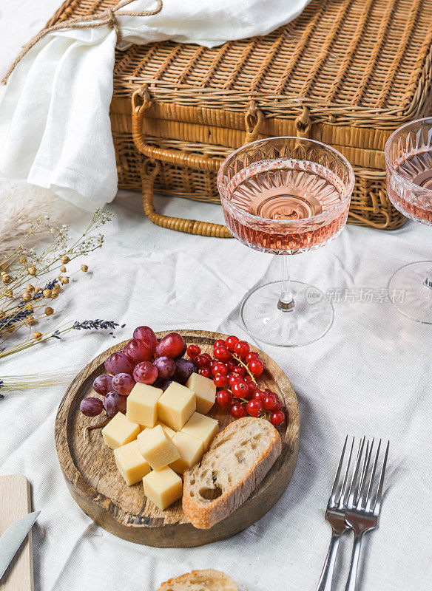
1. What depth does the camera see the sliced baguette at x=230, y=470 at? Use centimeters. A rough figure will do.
About 63cm
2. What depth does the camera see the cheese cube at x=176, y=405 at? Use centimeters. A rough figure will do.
About 65cm
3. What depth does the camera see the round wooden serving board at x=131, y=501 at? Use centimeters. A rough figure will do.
About 64cm
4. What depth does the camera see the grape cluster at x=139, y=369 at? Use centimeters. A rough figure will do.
About 68cm
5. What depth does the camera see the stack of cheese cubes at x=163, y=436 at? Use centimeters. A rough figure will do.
About 63cm
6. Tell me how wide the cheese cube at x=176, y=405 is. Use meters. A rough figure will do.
About 0.03m
